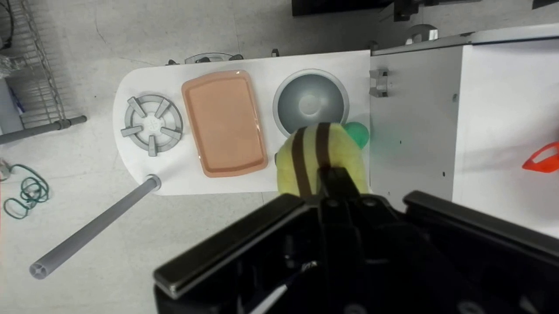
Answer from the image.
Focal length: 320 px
Comparing how far the pink tray near (225,126) and the grey post near (100,224) are from the camera, the nearer is the grey post.
Comparing how far the burner near (153,124) and the sponge near (314,152) are from the camera, the farther is the burner.
The distance of the sponge near (314,152) from the sink near (307,87) is about 54.2 cm.
